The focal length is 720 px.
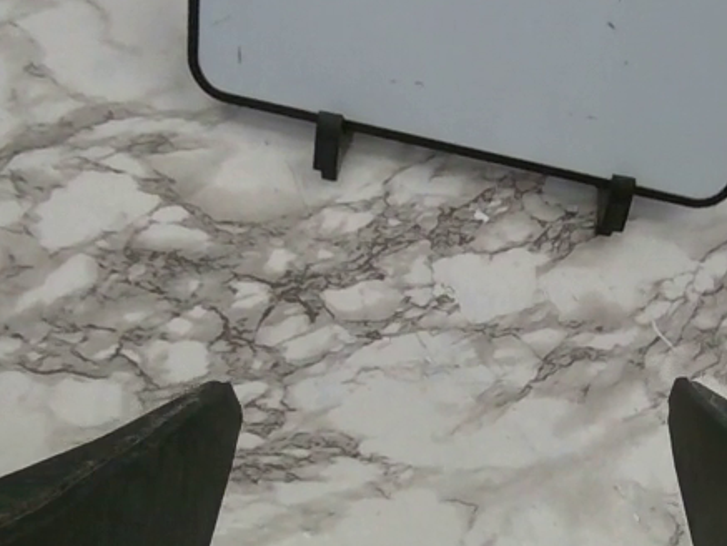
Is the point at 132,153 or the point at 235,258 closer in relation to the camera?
the point at 235,258

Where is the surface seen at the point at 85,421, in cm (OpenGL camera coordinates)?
(-12.3, -6.7, -34.6)

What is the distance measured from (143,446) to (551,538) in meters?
0.26

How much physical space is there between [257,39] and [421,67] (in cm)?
8.5

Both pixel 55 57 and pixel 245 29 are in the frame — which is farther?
pixel 55 57

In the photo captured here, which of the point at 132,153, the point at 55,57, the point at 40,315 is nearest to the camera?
the point at 40,315

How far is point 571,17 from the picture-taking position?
346 millimetres

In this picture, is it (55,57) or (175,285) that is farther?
(55,57)

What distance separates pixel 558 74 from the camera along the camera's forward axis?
36.0cm

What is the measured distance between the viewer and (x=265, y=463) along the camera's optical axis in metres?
0.34

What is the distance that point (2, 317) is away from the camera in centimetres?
36.7

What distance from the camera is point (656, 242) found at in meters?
0.40

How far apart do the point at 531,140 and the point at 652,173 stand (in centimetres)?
6.9

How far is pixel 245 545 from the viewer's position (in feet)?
1.06

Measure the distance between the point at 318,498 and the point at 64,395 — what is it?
0.410ft

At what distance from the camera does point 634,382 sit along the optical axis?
0.36 meters

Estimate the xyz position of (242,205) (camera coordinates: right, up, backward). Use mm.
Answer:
(-62, 35, -400)

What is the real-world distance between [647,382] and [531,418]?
68 mm

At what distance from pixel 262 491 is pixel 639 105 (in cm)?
26.5

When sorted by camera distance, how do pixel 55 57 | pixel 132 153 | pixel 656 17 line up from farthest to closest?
pixel 55 57, pixel 132 153, pixel 656 17

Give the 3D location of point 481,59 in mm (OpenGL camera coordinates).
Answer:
(60, 108, -365)

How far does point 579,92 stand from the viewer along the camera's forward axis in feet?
1.19

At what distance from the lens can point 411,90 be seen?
1.248ft
